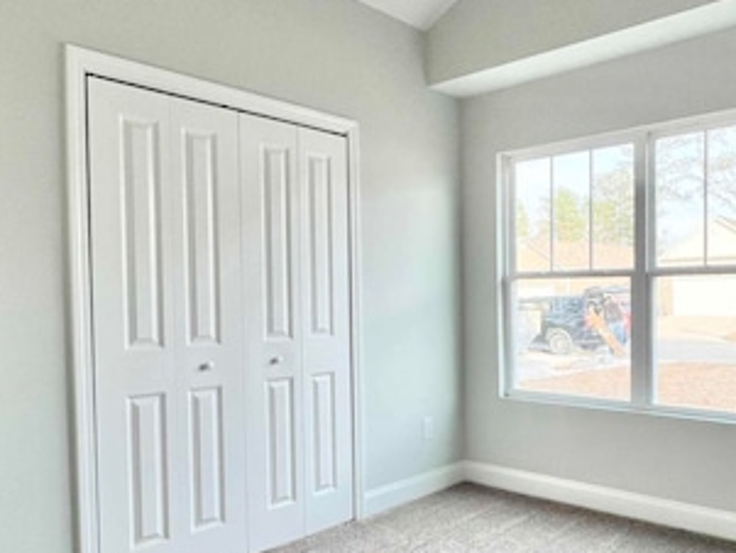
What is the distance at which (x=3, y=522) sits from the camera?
100 inches

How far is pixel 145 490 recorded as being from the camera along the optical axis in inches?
112

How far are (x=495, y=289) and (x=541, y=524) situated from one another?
1435mm

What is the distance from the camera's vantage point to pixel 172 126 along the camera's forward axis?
2977 mm

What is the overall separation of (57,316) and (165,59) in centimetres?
113

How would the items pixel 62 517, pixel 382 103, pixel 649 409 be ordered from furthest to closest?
pixel 382 103
pixel 649 409
pixel 62 517

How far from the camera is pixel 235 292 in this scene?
10.3 feet

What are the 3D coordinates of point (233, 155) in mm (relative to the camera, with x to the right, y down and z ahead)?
(-561, -529, 3146)

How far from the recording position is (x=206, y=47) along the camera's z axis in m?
3.11

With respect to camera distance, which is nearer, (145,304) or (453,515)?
(145,304)

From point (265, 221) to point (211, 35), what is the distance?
0.83 meters

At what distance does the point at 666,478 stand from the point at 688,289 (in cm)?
98

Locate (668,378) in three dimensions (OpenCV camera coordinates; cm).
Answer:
(158, 53, 316)

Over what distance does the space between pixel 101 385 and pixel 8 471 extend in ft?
1.33

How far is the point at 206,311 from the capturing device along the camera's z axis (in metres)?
3.04

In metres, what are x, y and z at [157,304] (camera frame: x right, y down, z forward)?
(-0.83, 0.13, 2.91)

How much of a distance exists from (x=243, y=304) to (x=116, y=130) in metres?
0.87

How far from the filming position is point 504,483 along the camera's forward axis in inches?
152

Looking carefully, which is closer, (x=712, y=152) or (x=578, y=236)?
(x=712, y=152)

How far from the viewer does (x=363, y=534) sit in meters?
3.30

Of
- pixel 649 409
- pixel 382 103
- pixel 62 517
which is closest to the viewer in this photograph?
pixel 62 517

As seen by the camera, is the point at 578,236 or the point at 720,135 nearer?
the point at 720,135

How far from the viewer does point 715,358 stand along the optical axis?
2969mm
